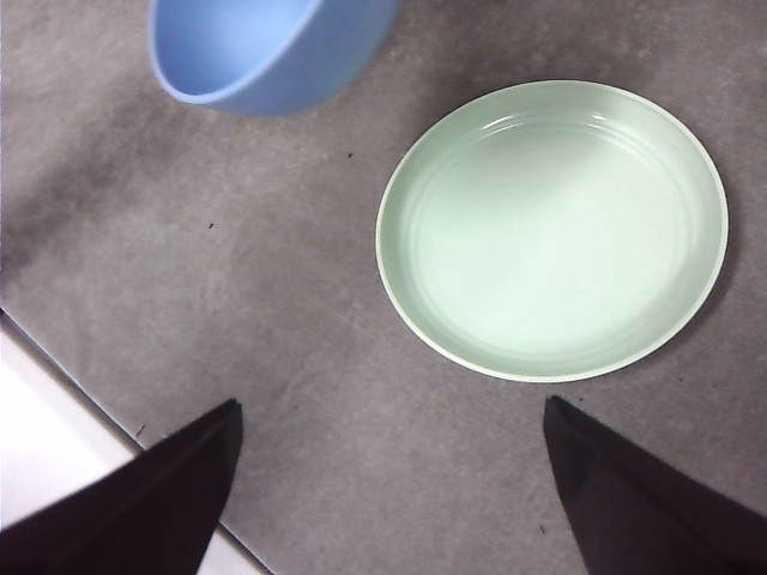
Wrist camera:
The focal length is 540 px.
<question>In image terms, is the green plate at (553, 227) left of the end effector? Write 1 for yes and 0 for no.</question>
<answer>0</answer>
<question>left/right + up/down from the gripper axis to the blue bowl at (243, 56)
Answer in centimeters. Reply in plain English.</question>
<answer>The sideways and vertical offset from the gripper's axis to the blue bowl at (243, 56) is 8.8 cm to the left and 8.2 cm up.</answer>
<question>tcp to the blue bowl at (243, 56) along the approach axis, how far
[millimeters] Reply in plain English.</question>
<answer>For the fingertips to be even with the blue bowl at (243, 56), the arm must advance 241 mm.</answer>
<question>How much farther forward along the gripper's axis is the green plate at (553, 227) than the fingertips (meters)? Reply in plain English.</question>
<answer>In the gripper's forward direction, the gap from the tips to the green plate at (553, 227) measures 0.228 m.</answer>
